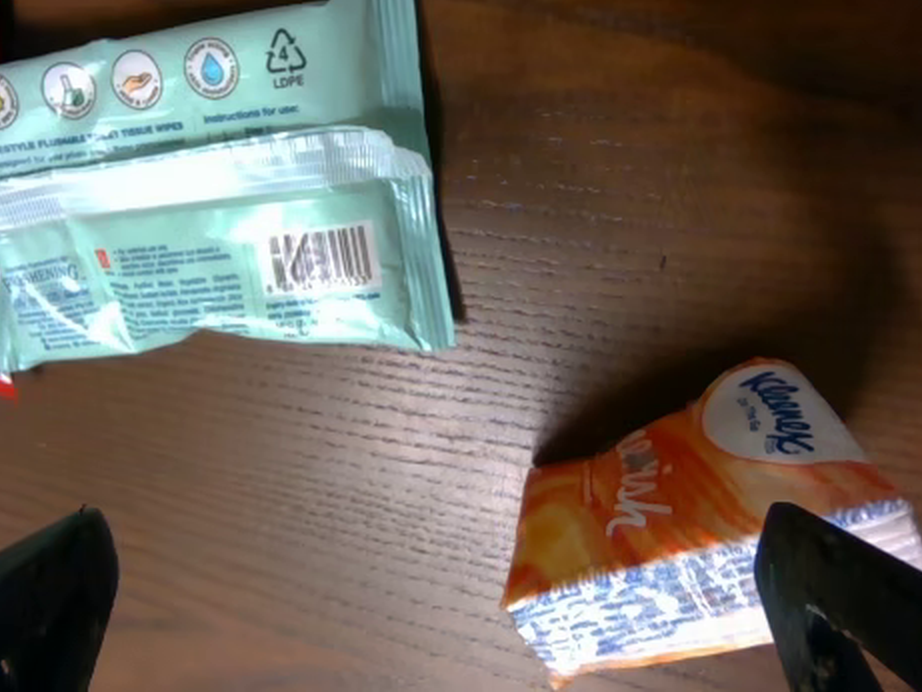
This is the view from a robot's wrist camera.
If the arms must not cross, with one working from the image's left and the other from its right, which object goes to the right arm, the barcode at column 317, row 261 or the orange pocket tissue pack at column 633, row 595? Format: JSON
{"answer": "the orange pocket tissue pack"}
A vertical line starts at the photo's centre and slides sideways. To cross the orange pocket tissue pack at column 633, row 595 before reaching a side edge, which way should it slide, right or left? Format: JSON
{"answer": "right"}
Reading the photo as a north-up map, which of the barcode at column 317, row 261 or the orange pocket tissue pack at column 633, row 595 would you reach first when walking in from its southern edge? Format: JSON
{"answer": "the orange pocket tissue pack"}
